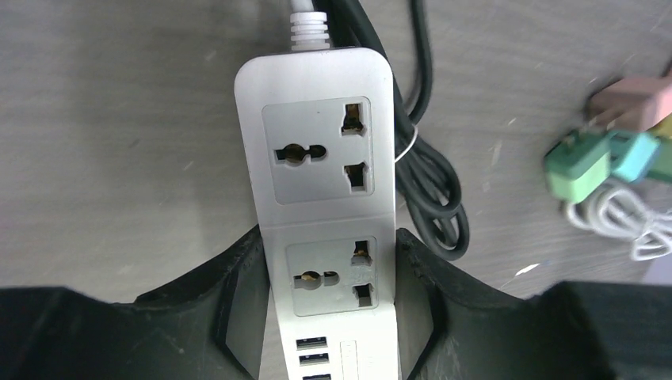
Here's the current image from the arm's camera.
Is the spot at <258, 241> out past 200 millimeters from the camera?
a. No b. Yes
a. No
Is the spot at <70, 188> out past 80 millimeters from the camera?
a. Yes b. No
a. Yes
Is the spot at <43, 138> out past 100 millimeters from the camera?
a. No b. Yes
b. Yes
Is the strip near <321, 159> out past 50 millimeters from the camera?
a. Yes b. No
a. Yes
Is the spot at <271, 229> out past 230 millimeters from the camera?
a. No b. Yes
a. No
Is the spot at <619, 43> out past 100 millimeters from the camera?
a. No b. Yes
b. Yes
